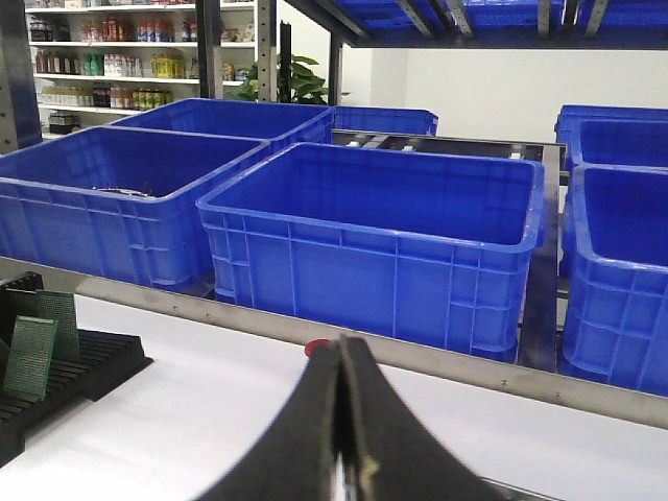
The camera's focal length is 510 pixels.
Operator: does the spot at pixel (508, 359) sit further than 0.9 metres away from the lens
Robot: no
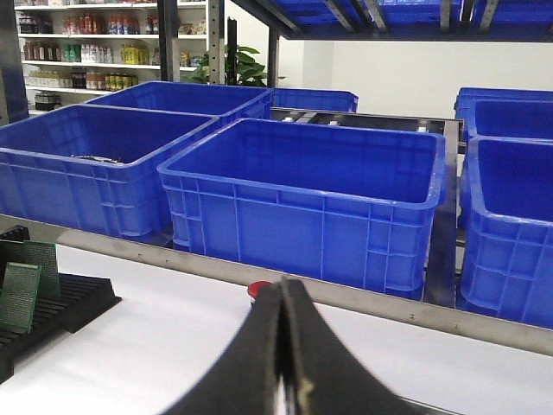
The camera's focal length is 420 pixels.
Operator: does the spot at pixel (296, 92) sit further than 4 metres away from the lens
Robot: no
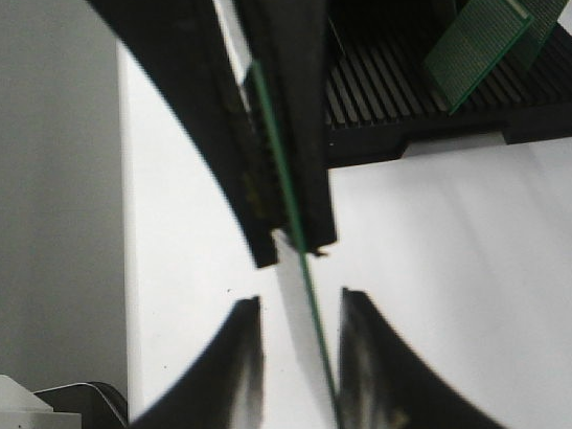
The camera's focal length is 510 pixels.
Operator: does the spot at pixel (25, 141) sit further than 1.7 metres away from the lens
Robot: no
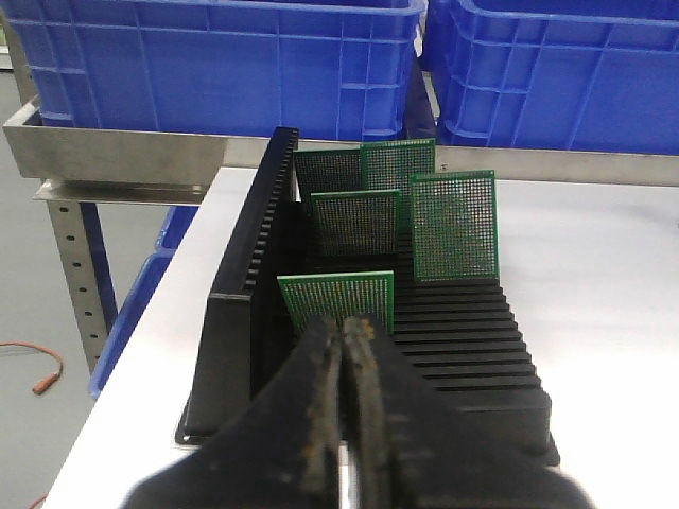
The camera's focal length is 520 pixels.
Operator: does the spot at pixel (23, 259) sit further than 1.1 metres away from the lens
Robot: yes
